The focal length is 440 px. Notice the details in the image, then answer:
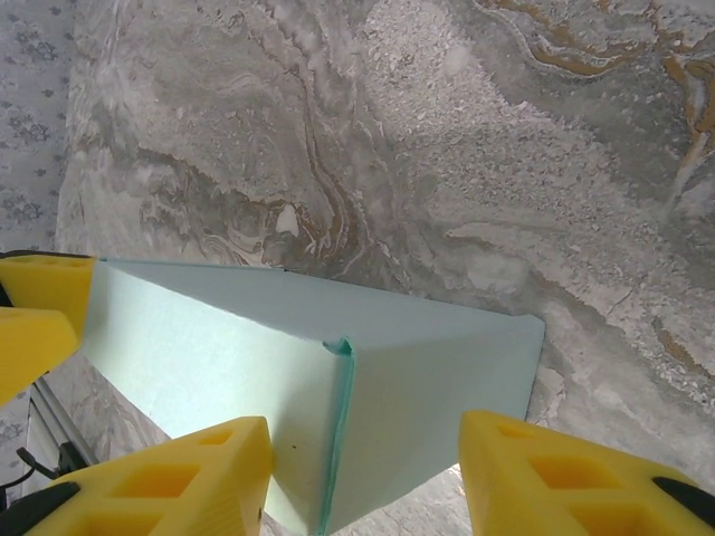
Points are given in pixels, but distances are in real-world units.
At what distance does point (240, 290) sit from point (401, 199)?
90mm

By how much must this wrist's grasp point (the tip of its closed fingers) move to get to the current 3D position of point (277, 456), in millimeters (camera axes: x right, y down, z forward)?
(-19, 5, 1)

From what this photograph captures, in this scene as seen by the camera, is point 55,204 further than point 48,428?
Yes

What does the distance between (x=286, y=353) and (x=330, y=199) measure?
5.98 inches

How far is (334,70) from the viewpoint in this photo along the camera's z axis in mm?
236

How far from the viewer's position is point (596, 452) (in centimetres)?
7.1

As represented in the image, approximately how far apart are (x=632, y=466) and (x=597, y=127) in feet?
0.391

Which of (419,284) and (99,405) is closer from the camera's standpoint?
(419,284)

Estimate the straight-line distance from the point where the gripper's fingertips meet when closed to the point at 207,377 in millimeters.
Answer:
47

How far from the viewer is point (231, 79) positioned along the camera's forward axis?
308 mm

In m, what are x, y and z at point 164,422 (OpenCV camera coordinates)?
(-0.058, 0.046, 0.130)

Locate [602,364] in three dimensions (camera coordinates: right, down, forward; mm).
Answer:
(81, 32, 144)

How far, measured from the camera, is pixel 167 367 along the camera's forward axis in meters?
0.132

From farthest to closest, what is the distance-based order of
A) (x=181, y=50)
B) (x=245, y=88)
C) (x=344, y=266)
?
(x=181, y=50)
(x=245, y=88)
(x=344, y=266)

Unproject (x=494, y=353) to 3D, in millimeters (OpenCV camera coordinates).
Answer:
(41, 25, 130)

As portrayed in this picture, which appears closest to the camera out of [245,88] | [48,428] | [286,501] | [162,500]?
[162,500]

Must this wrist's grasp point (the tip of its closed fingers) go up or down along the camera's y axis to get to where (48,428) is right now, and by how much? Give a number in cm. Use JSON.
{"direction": "down", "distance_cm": 18.9}

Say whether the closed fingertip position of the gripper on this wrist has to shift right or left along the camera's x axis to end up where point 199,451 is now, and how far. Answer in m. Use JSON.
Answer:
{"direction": "left", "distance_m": 0.028}

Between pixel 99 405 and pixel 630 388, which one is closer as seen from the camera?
pixel 630 388

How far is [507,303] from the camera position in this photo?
16.7cm

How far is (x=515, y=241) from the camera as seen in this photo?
0.165 meters

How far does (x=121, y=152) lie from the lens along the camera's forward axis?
453 millimetres

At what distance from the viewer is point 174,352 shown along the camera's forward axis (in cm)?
12.9

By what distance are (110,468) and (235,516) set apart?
0.022 meters

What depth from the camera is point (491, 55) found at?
0.175 metres

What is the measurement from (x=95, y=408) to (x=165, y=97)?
0.343 meters

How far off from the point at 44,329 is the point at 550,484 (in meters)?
0.159
